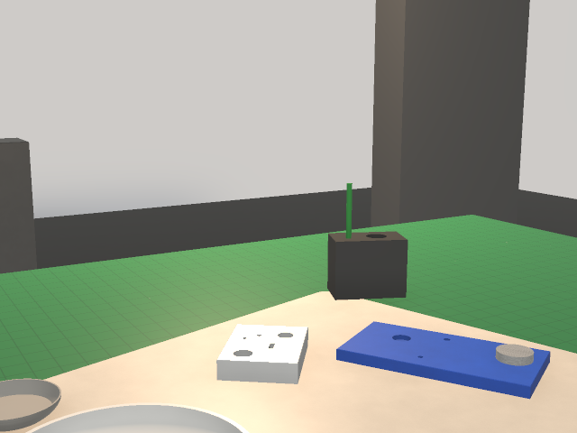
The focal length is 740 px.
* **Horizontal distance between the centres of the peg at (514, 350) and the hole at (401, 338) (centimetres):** 10.0 cm
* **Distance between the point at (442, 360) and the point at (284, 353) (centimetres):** 13.2 cm
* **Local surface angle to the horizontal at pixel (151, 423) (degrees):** 36 deg
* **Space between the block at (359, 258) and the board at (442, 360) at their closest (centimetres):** 10.4 cm
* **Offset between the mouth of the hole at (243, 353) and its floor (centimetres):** 0.6 cm
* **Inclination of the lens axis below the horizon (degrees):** 11 deg
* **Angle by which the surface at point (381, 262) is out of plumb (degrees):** 0 deg
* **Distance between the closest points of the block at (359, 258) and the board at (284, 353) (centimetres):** 14.3 cm
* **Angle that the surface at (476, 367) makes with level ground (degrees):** 0 deg
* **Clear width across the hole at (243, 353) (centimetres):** 1.7 cm
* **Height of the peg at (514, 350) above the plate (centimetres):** 0.7 cm
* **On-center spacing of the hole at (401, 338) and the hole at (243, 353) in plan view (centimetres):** 15.1 cm
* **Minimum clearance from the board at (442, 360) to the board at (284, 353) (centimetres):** 2.8 cm
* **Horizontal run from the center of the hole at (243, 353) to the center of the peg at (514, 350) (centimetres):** 22.7 cm
